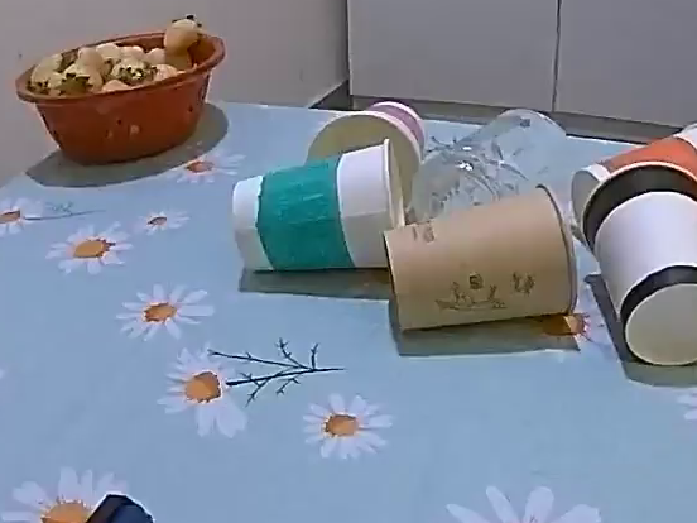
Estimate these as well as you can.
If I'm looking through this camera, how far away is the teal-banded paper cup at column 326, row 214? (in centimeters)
about 41.3 centimeters
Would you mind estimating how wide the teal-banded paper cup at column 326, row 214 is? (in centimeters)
about 5.9 centimeters
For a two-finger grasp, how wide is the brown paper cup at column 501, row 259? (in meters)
about 0.056 meters
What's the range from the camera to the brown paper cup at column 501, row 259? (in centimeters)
about 37.3 centimeters
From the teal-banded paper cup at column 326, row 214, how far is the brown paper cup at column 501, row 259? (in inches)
about 4.1 inches
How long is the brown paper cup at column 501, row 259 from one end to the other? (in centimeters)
about 8.8 centimeters
